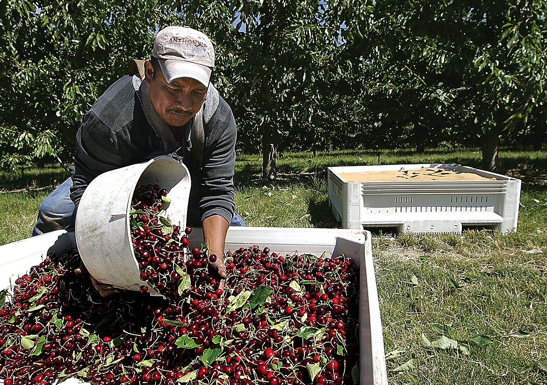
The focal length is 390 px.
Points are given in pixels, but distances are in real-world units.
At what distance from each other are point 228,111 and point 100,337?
1.16 metres

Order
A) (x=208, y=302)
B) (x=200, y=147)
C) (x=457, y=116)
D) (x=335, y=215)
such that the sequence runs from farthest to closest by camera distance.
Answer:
(x=457, y=116), (x=335, y=215), (x=200, y=147), (x=208, y=302)

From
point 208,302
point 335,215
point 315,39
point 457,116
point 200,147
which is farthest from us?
point 457,116

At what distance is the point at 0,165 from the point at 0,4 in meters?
3.92

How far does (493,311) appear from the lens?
2332mm

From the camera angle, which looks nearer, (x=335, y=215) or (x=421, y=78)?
(x=335, y=215)

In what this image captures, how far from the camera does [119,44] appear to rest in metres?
6.96

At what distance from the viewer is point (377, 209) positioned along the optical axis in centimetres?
369

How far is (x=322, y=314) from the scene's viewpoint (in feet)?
5.02

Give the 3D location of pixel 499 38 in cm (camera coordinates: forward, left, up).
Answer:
(552, -322, 220)

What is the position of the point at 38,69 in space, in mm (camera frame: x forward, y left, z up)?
(6285, 3817, 1990)

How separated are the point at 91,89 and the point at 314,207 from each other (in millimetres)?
4145

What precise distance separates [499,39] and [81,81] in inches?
254

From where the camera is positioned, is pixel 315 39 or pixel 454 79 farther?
pixel 454 79

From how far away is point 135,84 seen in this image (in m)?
1.73

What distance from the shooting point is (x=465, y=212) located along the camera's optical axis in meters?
3.64

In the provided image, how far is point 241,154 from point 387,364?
15.6 metres

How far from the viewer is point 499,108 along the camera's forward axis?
650 cm

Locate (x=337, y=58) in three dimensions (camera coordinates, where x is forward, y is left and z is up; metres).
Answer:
(6.35, -1.05, 2.20)

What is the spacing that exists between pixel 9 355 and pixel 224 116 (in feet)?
4.24

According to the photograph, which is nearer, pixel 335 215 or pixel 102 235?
pixel 102 235

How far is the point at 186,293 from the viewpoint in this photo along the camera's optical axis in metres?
1.45

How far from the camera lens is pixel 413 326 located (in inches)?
86.4
